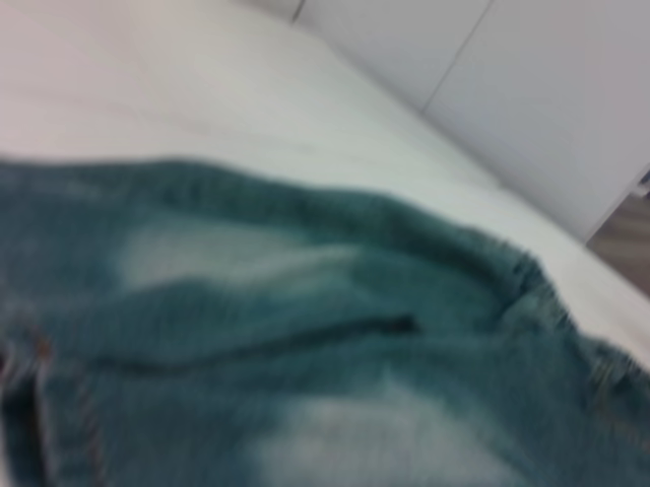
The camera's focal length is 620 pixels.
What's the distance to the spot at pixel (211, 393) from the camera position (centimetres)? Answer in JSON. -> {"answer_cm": 27.4}
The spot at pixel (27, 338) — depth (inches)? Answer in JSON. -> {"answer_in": 9.6}
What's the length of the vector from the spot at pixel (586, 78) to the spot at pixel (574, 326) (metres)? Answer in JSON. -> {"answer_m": 0.601}
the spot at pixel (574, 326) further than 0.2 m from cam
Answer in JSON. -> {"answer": true}
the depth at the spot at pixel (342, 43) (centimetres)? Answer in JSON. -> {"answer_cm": 128.5}
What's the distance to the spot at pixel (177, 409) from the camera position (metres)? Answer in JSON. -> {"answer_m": 0.261}
